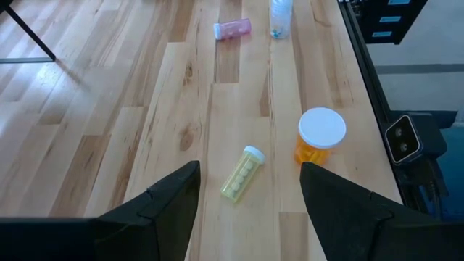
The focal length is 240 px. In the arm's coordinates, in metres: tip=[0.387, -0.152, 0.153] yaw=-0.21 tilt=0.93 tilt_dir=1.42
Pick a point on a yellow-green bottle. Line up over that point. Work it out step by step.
Yellow-green bottle: pixel (243, 172)
Spot straight below the gripper: (256, 236)
Error right in the image ≈ -0.012 m
Error up in the image ≈ 0.071 m
Image right, in the arm's axes = (cos(yaw), sin(yaw)) = (cos(-0.21), sin(-0.21)) = (0.978, -0.208)
Image up, in the arm's axes = (-sin(yaw), cos(yaw)) = (0.208, 0.978)
Move = error right × image right + error up × image up = -0.012 × (0.978, -0.208) + 0.071 × (0.208, 0.978) = (0.003, 0.072) m
New position = tip + move = (0.387, -0.152) + (0.003, 0.072) = (0.390, -0.080) m
Length of the move = √(0.003² + 0.072²) = 0.072 m
Lined up before the move (within 0.02 m)? 0.072 ≥ 0.02, so no
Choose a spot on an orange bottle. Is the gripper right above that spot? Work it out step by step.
Orange bottle: pixel (319, 138)
Spot straight below the gripper: (256, 236)
Error right in the image ≈ 0.066 m
Error up in the image ≈ 0.076 m
Image right, in the arm's axes = (cos(yaw), sin(yaw)) = (cos(-0.21), sin(-0.21)) = (0.978, -0.208)
Image up, in the arm's axes = (-sin(yaw), cos(yaw)) = (0.208, 0.978)
Move = error right × image right + error up × image up = 0.066 × (0.978, -0.208) + 0.076 × (0.208, 0.978) = (0.080, 0.061) m
New position = tip + move = (0.387, -0.152) + (0.080, 0.061) = (0.467, -0.091) m
Length of the move = √(0.080² + 0.061²) = 0.101 m
Lined up (within 0.02 m)? 0.101 ≥ 0.02, so no
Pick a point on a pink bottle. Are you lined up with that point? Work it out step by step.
Pink bottle: pixel (232, 29)
Spot straight below the gripper: (256, 236)
Error right in the image ≈ -0.023 m
Error up in the image ≈ 0.325 m
Image right, in the arm's axes = (cos(yaw), sin(yaw)) = (cos(-0.21), sin(-0.21)) = (0.978, -0.208)
Image up, in the arm's axes = (-sin(yaw), cos(yaw)) = (0.208, 0.978)
Move = error right × image right + error up × image up = -0.023 × (0.978, -0.208) + 0.325 × (0.208, 0.978) = (0.045, 0.323) m
New position = tip + move = (0.387, -0.152) + (0.045, 0.323) = (0.432, 0.171) m
Length of the move = √(0.045² + 0.323²) = 0.326 m
Lined up (within 0.02 m)? 0.326 ≥ 0.02, so no
